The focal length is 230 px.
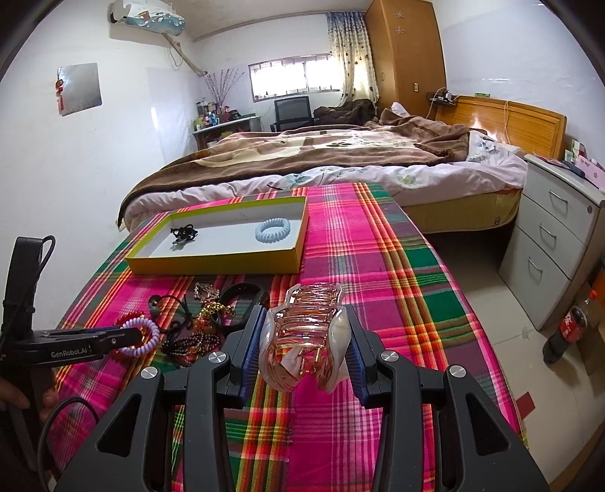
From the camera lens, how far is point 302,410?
0.460ft

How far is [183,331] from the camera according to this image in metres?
0.213

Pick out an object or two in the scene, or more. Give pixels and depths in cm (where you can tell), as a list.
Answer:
- cola bottle (567,329)
- bed (340,151): 100.3 cm

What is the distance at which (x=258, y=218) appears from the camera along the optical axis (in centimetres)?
39.5

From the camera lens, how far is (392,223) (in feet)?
1.094

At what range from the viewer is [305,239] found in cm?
32.5

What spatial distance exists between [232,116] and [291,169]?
90.83 inches

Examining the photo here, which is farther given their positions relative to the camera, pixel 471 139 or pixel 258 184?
pixel 471 139

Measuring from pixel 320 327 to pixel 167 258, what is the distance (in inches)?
10.21

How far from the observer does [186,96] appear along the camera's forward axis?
2046 mm

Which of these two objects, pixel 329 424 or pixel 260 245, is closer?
pixel 329 424

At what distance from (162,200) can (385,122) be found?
191.4 centimetres

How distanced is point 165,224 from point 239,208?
16.2 centimetres

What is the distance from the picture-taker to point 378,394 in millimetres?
64

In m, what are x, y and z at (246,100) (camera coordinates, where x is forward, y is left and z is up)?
(2.451, 0.695, 1.970)

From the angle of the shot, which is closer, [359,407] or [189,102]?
[359,407]

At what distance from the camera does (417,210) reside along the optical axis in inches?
28.91

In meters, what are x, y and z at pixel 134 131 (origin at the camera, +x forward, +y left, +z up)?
(1.364, 1.389, 1.025)
